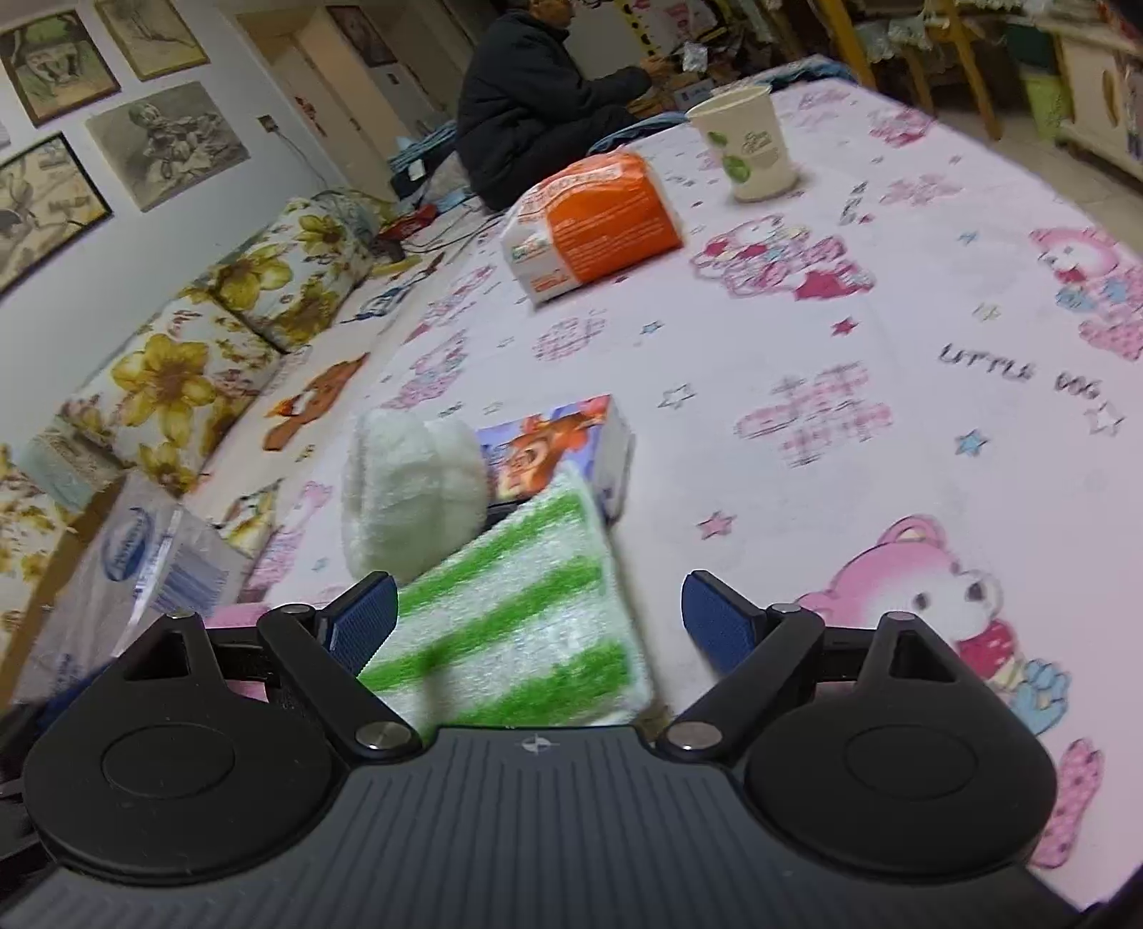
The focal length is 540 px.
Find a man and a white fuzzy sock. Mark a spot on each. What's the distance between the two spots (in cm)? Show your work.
Man: at (529, 117), depth ≈ 102.5 cm
White fuzzy sock: at (414, 494), depth ≈ 15.3 cm
Gap in the image plane ≈ 76.3 cm
Depth gap = 102.5 − 15.3 = 87.2 cm
Distance = √(gap in the image plane² + depth gap²) = √(76.3² + 87.2²) = 115.9 cm
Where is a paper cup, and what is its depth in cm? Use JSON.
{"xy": [740, 127], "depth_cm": 25.7}
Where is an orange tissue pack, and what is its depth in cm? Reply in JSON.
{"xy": [597, 217], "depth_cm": 28.5}
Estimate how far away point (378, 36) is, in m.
2.089
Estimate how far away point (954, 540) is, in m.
0.095
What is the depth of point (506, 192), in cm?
111.9
